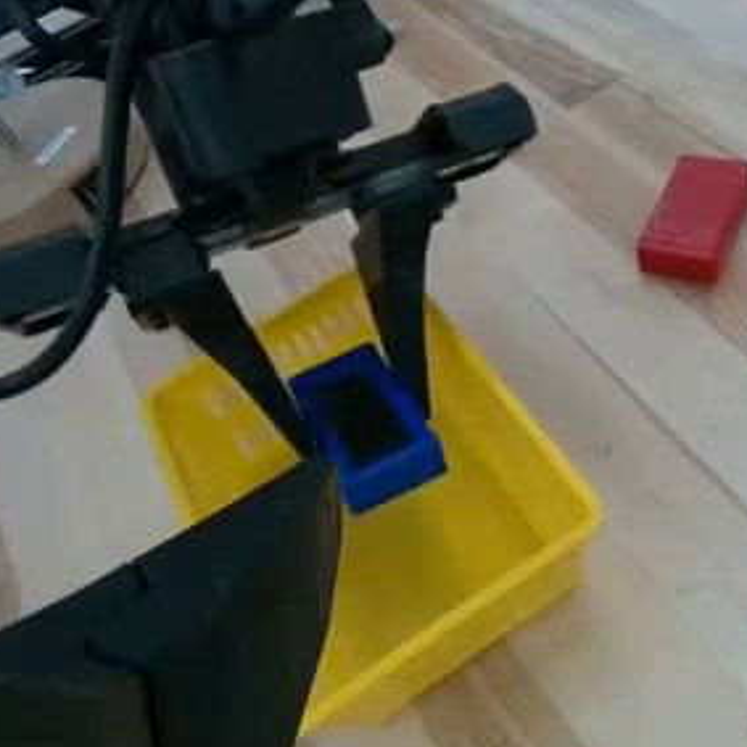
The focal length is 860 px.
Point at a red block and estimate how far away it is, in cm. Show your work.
Position in the image: (700, 212)
Endpoints: (659, 200), (734, 233)
Size in pixels = √((734 − 659)² + (233 − 200)²) = 82 px
Real size ≈ 3.7 cm
Depth = focal length × real size / size in pixels = 860 × 3.7 / 82 = 38.8 cm
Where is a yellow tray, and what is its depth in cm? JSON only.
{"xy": [460, 558], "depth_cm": 31.6}
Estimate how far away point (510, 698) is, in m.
0.283
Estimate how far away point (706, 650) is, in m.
0.277
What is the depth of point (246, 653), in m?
0.075
